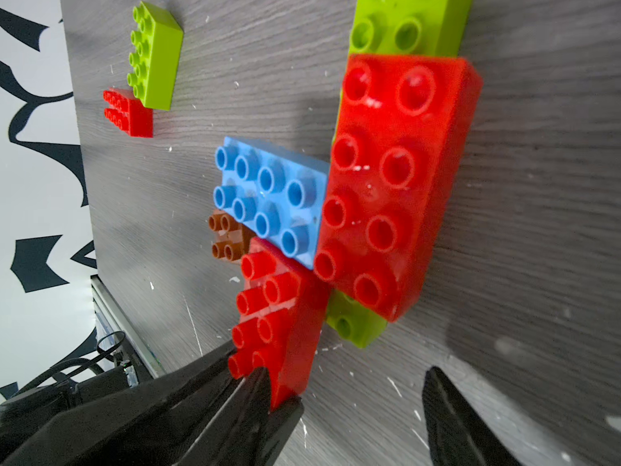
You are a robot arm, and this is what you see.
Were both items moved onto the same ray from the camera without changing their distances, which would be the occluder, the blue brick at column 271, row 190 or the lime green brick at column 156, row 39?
The blue brick
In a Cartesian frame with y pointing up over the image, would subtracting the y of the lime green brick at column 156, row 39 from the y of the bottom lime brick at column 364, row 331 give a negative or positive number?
Negative
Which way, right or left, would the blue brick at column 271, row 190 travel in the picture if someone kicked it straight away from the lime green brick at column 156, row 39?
Right
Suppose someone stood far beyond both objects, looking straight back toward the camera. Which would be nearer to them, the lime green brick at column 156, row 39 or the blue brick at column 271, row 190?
The lime green brick
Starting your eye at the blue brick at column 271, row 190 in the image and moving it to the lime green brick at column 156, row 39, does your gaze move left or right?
Left
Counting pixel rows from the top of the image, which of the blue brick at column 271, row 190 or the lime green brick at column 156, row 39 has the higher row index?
The blue brick
